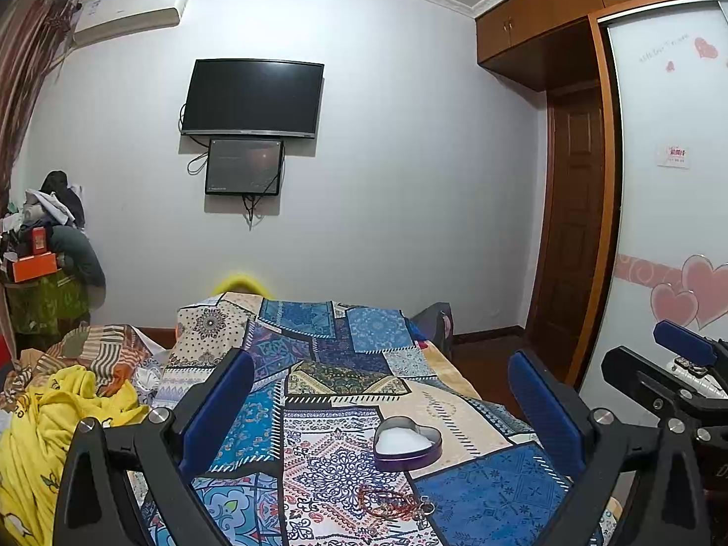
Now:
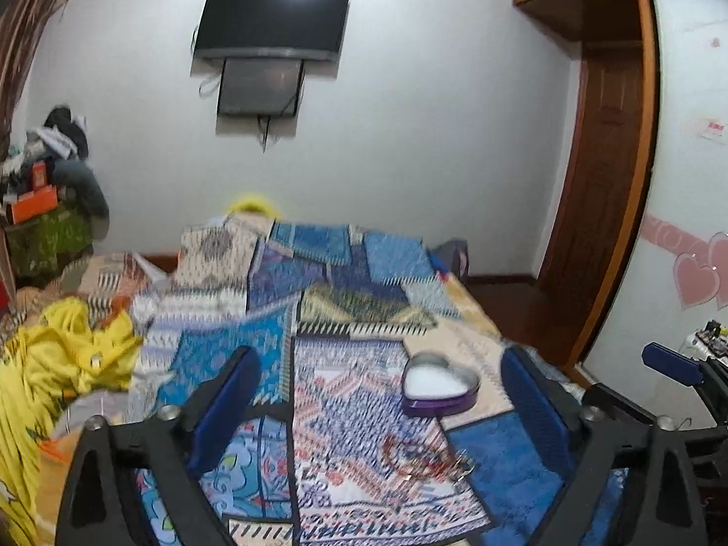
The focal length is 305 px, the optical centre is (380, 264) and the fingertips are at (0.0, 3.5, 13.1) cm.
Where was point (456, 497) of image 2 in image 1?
[418, 532]
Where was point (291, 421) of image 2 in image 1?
[281, 475]
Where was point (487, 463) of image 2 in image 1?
[447, 505]
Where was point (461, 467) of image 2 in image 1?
[424, 508]
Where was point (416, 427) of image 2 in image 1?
[387, 478]
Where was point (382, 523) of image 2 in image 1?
out of view
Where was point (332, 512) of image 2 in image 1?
[314, 542]
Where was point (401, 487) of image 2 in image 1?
[372, 524]
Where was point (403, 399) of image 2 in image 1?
[375, 456]
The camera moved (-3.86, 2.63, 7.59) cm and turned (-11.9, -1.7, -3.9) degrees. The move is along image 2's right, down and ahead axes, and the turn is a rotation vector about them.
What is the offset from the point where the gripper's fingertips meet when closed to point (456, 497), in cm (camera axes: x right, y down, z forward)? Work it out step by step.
Match in image 1: (418, 532)
Lens distortion: too large to triangulate
Depth by eye ≈ 21.7 cm
Right of the camera ≈ 7.0 cm
Down from the camera ≈ 21.8 cm
Offset = (right, down, depth) - fingertips = (7.0, 21.8, 21.7) - (0.0, 3.5, 13.1) = (7.0, 18.3, 8.6) cm
Would the fingertips close on that exact spot? no
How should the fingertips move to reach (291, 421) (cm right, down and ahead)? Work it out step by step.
Match in image 1: (281, 475)
Lens distortion: too large to triangulate
Depth by eye ≈ 28.4 cm
Right of the camera ≈ -9.5 cm
Down from the camera ≈ 16.7 cm
Offset = (right, down, depth) - fingertips = (-9.5, 16.7, 28.4) - (0.0, 3.5, 13.1) = (-9.5, 13.2, 15.3) cm
Would the fingertips close on that exact spot? no
